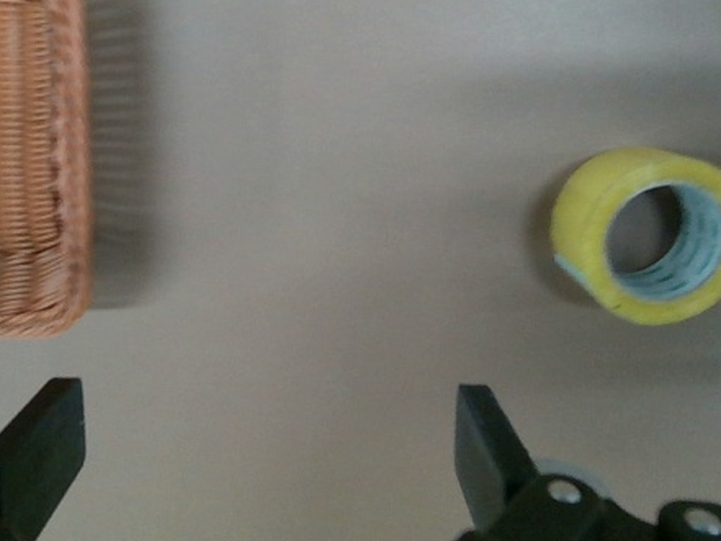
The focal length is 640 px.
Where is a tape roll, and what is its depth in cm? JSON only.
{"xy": [707, 257], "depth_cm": 40.8}
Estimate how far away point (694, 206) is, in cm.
41.8
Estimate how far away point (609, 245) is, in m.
0.447
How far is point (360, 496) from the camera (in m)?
0.484
